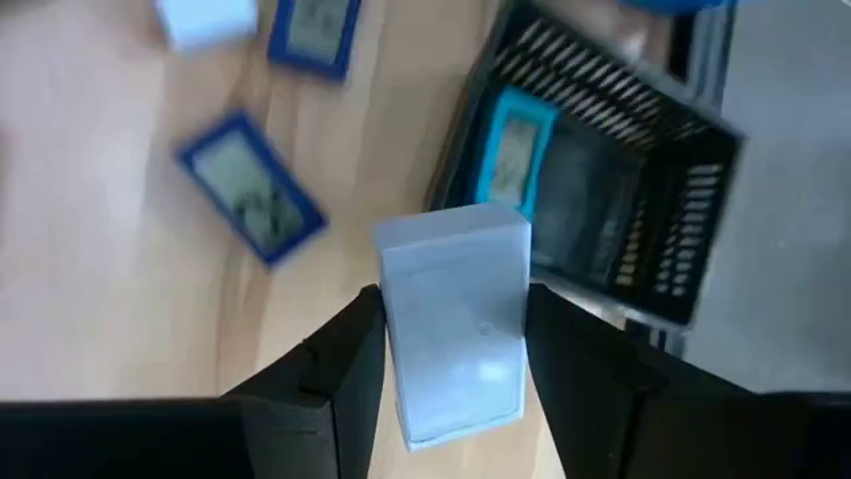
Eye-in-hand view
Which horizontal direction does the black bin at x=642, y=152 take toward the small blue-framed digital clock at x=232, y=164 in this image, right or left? left
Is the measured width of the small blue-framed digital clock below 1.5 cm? no
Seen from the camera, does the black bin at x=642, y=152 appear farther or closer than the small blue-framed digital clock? farther
